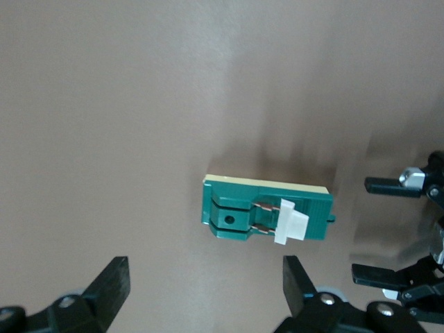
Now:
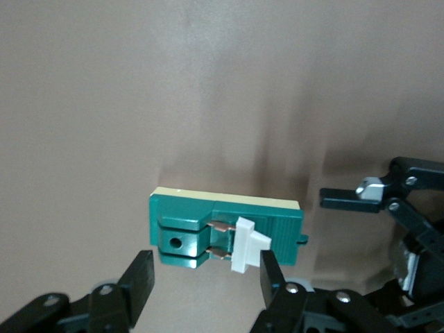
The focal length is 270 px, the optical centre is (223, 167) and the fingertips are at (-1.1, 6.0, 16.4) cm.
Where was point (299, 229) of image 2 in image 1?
[329, 209]
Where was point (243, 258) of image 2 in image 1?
[285, 232]
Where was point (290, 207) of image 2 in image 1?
[321, 191]
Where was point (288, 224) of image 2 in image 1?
[320, 205]
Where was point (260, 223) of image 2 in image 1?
[298, 204]
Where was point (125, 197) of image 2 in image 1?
[178, 183]
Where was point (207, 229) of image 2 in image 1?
[254, 209]
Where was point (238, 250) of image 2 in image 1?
[281, 225]
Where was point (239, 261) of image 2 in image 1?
[281, 235]
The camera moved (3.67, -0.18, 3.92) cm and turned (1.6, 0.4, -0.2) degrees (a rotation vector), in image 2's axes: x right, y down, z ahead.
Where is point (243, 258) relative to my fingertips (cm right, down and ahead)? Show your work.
Same point in image 1: (285, 232)
Lens distortion: small
Without the rotation = (285, 232) rotated by (-1.6, -0.4, 0.2) degrees = (283, 240)
Shift in x = 283 - 243 = 40 px
Pixels from centre = 283 - 223 = 60 px
Depth = (focal length * move right - pixels from centre * move ahead) / shift = (270 * 3.67 - 60 * 3.92) / 40 = (990.9 - 235.2) / 40 = 755.7 / 40 = 18.9 cm
Right of the camera = (x - centre x) * depth / focal length = (243 - 223) * 18.9 / 270 = 1.4 cm
Down from the camera = (y - centre y) * depth / focal length = (258 - 167) * 18.9 / 270 = 6.4 cm
From the fingertips = (right, down, depth) - fingertips = (1.4, 6.4, 18.9) - (-1.1, 6.0, 16.4) = (2.5, 0.4, 2.5) cm
Would the fingertips close on that exact spot? no
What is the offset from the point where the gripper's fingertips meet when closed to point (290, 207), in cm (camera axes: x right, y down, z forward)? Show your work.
Same point in image 1: (321, 191)
Lens distortion: small
Without the rotation = (321, 191) rotated by (-1.6, -0.4, 0.2) degrees = (319, 199)
Shift in x = 319 - 290 = 29 px
Pixels from centre = 319 - 223 = 96 px
Depth = (focal length * move right - pixels from centre * move ahead) / shift = (270 * 3.67 - 96 * 3.92) / 29 = (990.9 - 376.32) / 29 = 614.58 / 29 = 21.2 cm
Right of the camera = (x - centre x) * depth / focal length = (290 - 223) * 21.2 / 270 = 5.3 cm
Down from the camera = (y - centre y) * depth / focal length = (207 - 167) * 21.2 / 270 = 3.1 cm
From the fingertips = (right, down, depth) - fingertips = (5.3, 3.1, 21.2) - (-1.1, 6.0, 16.4) = (6.4, -2.9, 4.8) cm
Would the fingertips close on that exact spot? no
